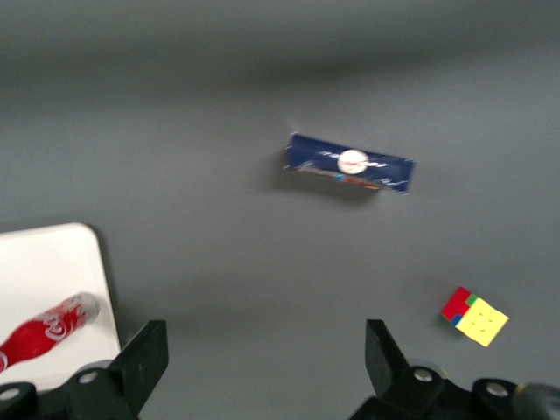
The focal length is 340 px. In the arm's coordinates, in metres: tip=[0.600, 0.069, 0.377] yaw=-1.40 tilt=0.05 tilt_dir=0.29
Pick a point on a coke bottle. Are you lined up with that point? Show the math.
Coke bottle: at (44, 332)
Going straight down, the gripper lands at: (281, 224)
Error right in the picture ≈ -0.318 m
Error up in the picture ≈ -0.124 m
Picture right, in the arm's axes = (cos(yaw), sin(yaw)) = (cos(-1.40), sin(-1.40)) = (0.170, -0.985)
Picture up, in the arm's axes = (-sin(yaw), cos(yaw)) = (0.985, 0.170)
Move = error right · picture right + error up · picture up = -0.318 · (0.170, -0.985) + (-0.124) · (0.985, 0.170) = (-0.176, 0.292) m
New position = tip + move = (0.600, 0.069) + (-0.176, 0.292) = (0.424, 0.361) m
Length of the move = √((-0.176)² + 0.292²) = 0.341 m
Lined up (within 0.02 m)? 0.341 ≥ 0.02, so no
